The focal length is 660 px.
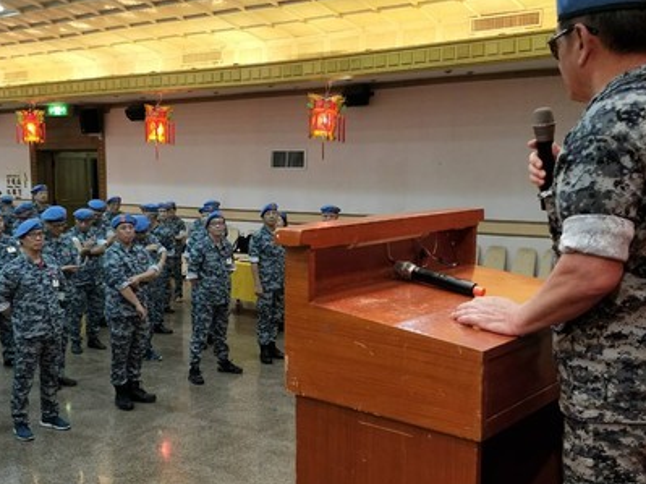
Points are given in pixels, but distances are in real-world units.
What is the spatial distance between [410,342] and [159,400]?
4601 millimetres

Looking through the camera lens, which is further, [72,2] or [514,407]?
[72,2]

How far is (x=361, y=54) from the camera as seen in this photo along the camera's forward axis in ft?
29.1

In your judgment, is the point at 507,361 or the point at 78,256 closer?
the point at 507,361

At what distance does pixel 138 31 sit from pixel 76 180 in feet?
16.7

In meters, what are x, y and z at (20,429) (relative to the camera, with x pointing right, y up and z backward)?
(-2.18, -1.36, -4.54)

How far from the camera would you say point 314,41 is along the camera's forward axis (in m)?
10.1

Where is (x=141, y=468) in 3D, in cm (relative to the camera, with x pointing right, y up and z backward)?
(-116, -145, -410)

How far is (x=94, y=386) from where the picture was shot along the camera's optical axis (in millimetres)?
5856

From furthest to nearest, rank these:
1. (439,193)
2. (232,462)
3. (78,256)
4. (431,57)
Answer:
(439,193)
(431,57)
(78,256)
(232,462)

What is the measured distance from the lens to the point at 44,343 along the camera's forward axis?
15.1ft

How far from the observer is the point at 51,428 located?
4729mm

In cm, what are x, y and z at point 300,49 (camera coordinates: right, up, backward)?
(-36, 297, -1025)

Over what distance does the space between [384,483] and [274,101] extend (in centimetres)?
1027

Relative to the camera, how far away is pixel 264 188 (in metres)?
11.4

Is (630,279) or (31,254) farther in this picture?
(31,254)

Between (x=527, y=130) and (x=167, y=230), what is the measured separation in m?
5.12

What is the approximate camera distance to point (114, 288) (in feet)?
17.5

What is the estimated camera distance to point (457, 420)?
1273 mm

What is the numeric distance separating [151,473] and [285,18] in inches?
279

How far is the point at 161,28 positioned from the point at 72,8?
1.42 m

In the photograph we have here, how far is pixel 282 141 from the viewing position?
1118cm

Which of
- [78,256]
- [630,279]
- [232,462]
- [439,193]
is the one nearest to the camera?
[630,279]
